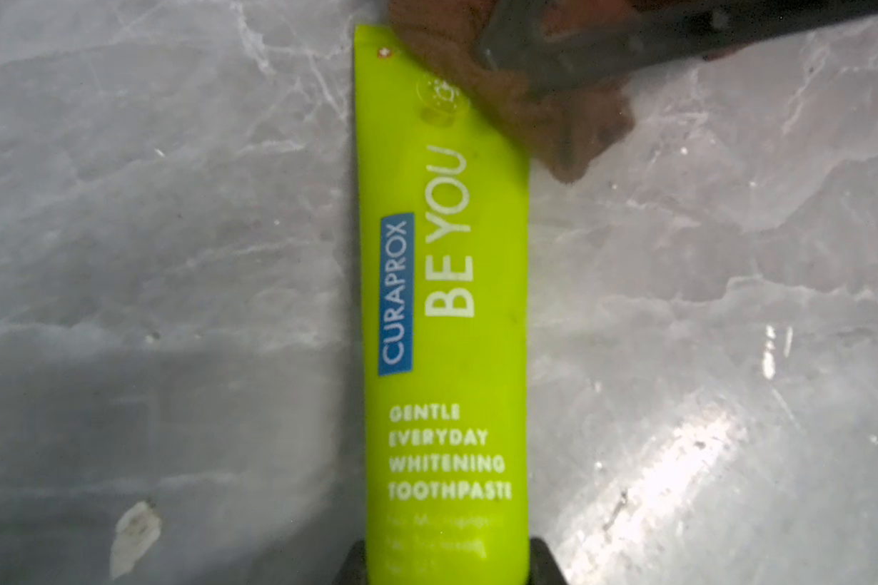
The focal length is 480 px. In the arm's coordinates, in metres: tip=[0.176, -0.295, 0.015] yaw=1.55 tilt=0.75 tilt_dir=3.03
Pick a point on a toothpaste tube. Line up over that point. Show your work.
Toothpaste tube: pixel (448, 307)
Spot straight below the gripper: (460, 561)
Gap right in the image ≈ -0.004 m
Gap up in the image ≈ 0.046 m
Image right, in the arm's axes = (cos(yaw), sin(yaw)) = (cos(1.55), sin(1.55)) = (0.021, 1.000)
Image up, in the arm's axes = (-sin(yaw), cos(yaw)) = (-1.000, 0.021)
Move = gap right * image right + gap up * image up = -0.004 * (0.021, 1.000) + 0.046 * (-1.000, 0.021) = (-0.046, -0.003) m
New position = tip + move = (0.176, -0.295) + (-0.046, -0.003) = (0.130, -0.298) m
Length of the move = sqrt((-0.046)^2 + (-0.003)^2) = 0.046 m
Lined up before moving (within 0.02 m)? 0.046 >= 0.02, so no
